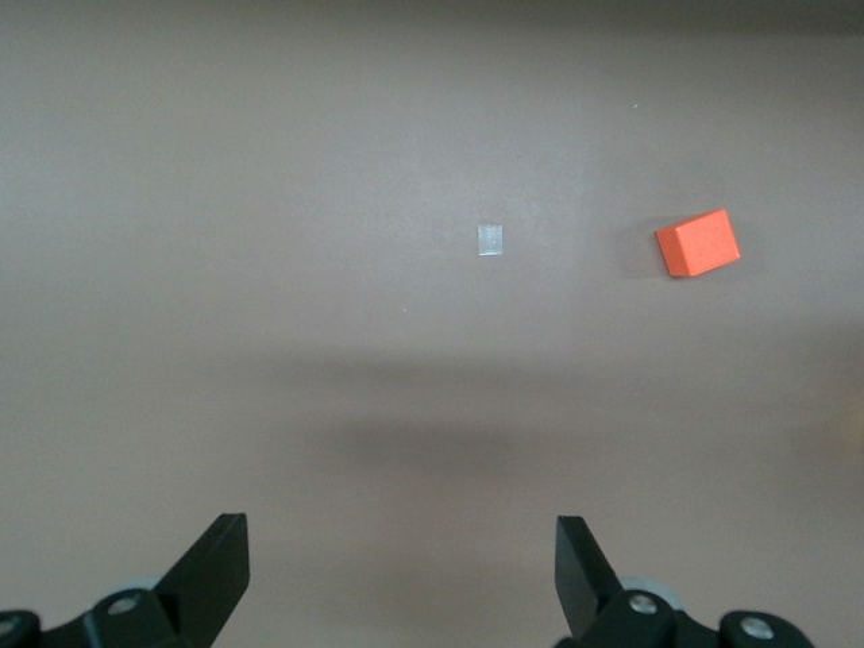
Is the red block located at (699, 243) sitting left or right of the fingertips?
right
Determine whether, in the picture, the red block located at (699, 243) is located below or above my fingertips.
above
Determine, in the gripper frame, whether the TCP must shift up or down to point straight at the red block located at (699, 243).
up
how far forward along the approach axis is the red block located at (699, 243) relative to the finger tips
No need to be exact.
about 13 in
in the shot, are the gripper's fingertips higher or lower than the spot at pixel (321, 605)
higher
